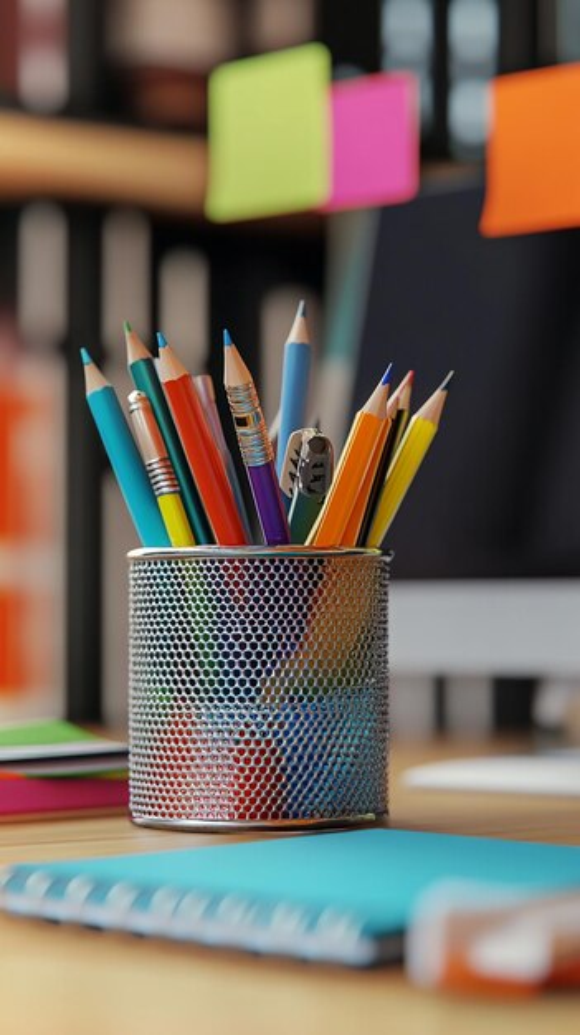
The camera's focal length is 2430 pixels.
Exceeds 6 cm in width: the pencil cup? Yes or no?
Yes.

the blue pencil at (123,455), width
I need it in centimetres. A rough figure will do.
Around 1 cm, I'd say.

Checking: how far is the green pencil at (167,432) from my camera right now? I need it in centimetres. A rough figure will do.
85 cm from the camera.

